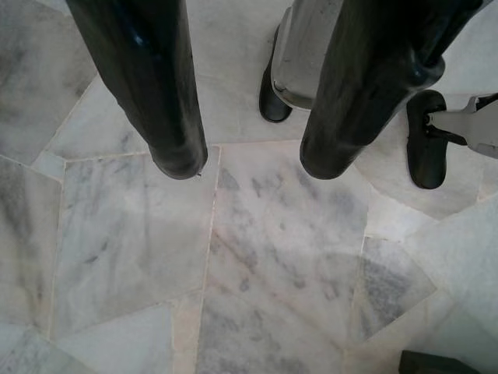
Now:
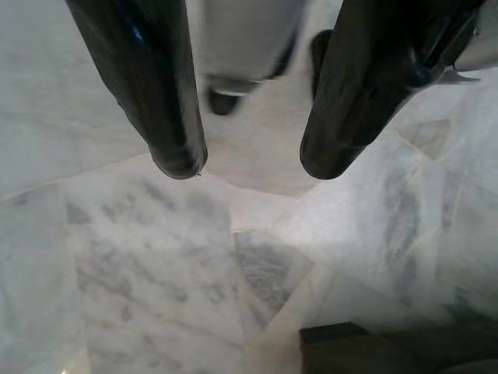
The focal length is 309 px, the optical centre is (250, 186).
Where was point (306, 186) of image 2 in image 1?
[449, 210]
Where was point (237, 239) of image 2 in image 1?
[367, 243]
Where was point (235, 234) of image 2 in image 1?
[366, 238]
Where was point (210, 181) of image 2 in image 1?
[357, 181]
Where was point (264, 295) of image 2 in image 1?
[378, 305]
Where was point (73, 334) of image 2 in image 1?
[193, 289]
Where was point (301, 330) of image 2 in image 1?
[404, 351]
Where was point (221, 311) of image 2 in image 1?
[332, 308]
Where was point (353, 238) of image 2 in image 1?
[483, 275]
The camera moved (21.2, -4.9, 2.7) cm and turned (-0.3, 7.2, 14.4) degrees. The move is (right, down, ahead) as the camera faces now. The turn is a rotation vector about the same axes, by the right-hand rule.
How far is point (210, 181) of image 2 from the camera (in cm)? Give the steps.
Same point in image 1: (357, 181)
Lens distortion: small
Corrected for the turn = (357, 181) rotated by (0.3, -7.2, -14.4) degrees = (311, 159)
Disparity in x = 311 - 210 = 101 px
Pixels from centre = 311 - 250 = 61 px
Depth = (focal length · move right - pixels from centre · move ahead) / disparity = (309 · 21.2 - 61 · 2.7) / 101 = (6550.8 - 164.7) / 101 = 6386.1 / 101 = 63.2 cm
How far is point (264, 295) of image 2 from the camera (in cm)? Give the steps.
Same point in image 1: (378, 305)
Lens distortion: small
Corrected for the turn = (378, 305) rotated by (0.3, -7.2, -14.4) degrees = (358, 268)
Disparity in x = 358 - 264 = 94 px
Pixels from centre = 358 - 250 = 108 px
Depth = (focal length · move right - pixels from centre · move ahead) / disparity = (309 · 21.2 - 108 · 2.7) / 94 = (6550.8 - 291.6) / 94 = 6259.2 / 94 = 66.6 cm
